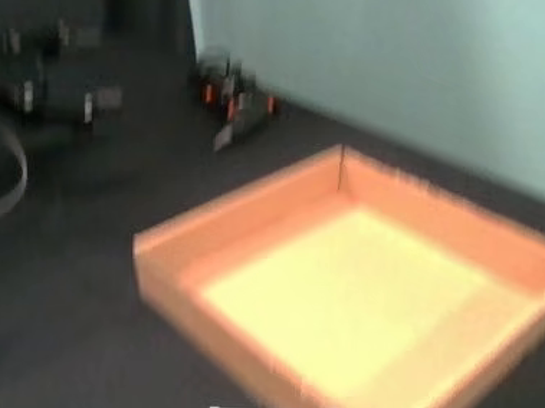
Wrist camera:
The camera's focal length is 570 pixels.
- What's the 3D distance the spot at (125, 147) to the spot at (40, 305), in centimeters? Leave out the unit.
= 22.2
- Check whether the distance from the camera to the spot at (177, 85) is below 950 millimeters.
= Yes
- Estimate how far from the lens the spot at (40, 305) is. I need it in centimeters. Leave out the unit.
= 35.2
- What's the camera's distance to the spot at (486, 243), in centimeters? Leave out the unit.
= 40.6
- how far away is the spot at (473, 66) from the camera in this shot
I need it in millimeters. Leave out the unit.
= 806
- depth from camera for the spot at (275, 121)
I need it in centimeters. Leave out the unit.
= 60.1
